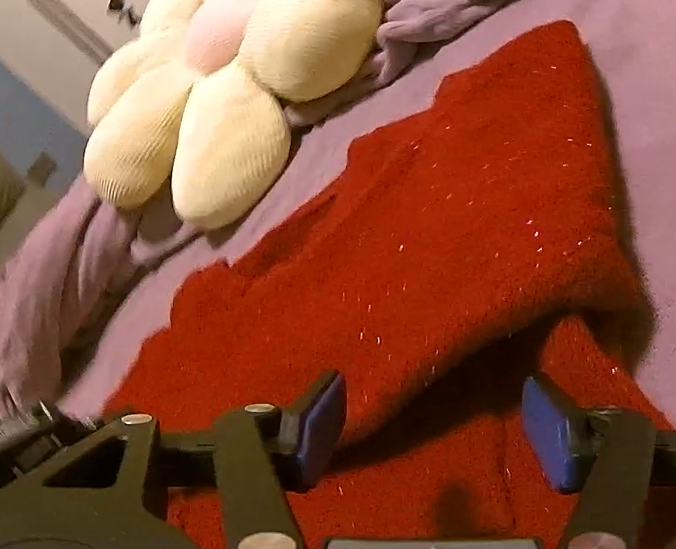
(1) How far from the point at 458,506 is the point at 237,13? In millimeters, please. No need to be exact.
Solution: 647
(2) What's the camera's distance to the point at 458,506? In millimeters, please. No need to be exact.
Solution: 156
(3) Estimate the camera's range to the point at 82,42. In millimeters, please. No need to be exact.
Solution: 2102
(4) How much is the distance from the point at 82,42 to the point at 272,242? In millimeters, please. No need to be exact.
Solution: 2231
